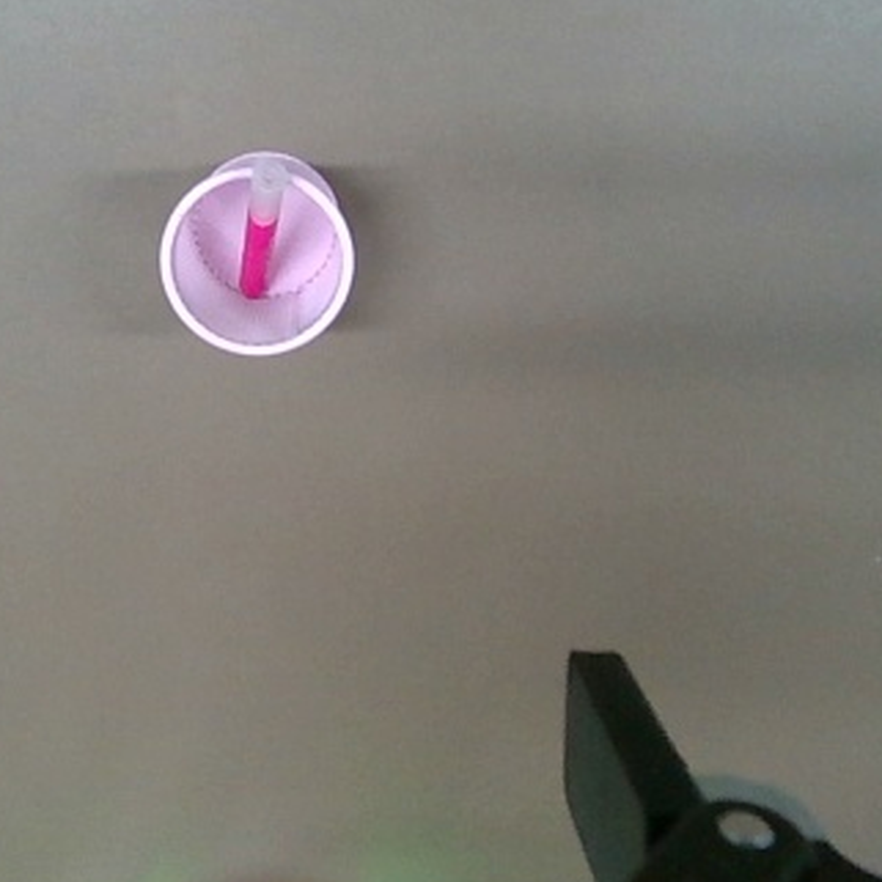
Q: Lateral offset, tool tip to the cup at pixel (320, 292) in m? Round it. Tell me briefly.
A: About 0.01 metres to the right, I think.
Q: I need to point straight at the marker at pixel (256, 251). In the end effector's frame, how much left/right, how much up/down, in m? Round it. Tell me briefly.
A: Shift 0.02 metres to the left and 0.06 metres up.
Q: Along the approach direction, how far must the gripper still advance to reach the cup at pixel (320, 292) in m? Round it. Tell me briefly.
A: Estimated 0.39 metres.
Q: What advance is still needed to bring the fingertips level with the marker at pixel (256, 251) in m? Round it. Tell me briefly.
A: Still 0.39 metres.
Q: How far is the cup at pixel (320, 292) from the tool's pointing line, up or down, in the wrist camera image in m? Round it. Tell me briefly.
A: Jog 0.04 metres up.
